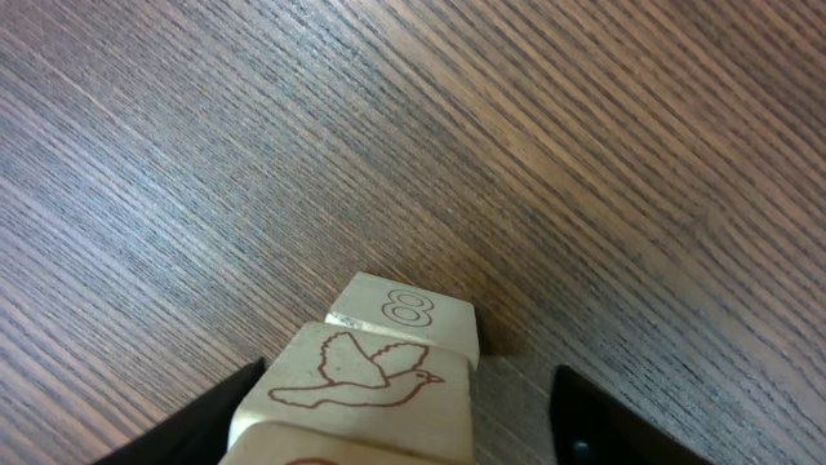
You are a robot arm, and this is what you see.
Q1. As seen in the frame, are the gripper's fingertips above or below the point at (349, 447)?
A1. above

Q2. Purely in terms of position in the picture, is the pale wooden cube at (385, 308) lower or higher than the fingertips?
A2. higher

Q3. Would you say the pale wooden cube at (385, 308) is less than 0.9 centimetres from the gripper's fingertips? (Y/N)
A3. N

